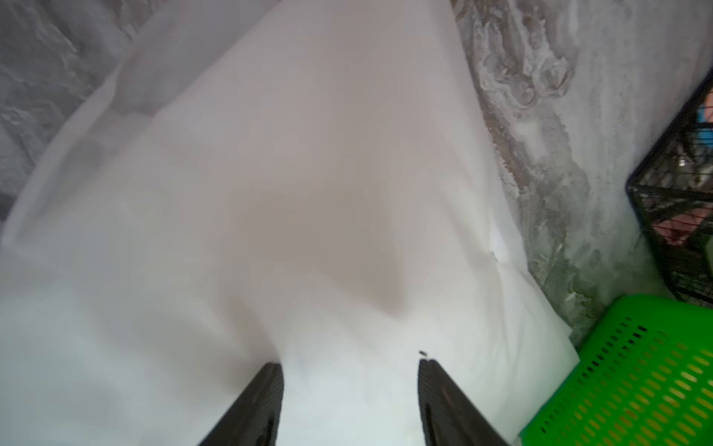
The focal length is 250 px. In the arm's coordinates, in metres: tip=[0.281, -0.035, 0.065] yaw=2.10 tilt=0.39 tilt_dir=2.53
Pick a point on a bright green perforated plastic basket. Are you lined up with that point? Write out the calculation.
Bright green perforated plastic basket: at (635, 397)
Where the gripper would land: (319, 291)
Error right in the image ≈ 0.257 m
Error up in the image ≈ -0.119 m
Image right, in the arm's axes = (cos(yaw), sin(yaw)) = (cos(2.10), sin(2.10)) = (-0.505, 0.863)
Image up, in the arm's axes = (-sin(yaw), cos(yaw)) = (-0.863, -0.505)
Move = error right * image right + error up * image up = 0.257 * (-0.505, 0.863) + (-0.119) * (-0.863, -0.505) = (-0.027, 0.282) m
Goal = tip + move = (0.281, -0.035) + (-0.027, 0.282) = (0.254, 0.247) m
Length of the move = sqrt((-0.027)^2 + 0.282^2) = 0.283 m
Lined up (within 0.02 m)? 0.283 >= 0.02, so no
